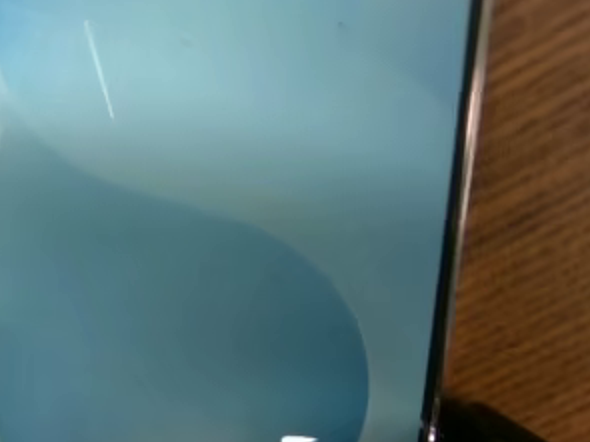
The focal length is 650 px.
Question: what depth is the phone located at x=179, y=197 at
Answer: 0.082 meters, roughly.

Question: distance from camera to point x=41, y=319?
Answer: I'd estimate 0.085 meters.

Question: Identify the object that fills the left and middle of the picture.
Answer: It looks like a phone or tablet with a blue screen and a dark, shiny edge.

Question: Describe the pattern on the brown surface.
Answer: dark and light wood grain streaks

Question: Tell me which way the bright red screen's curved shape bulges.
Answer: The screen is not red; it is blue, and its darker curved shape bulges up and to the right.

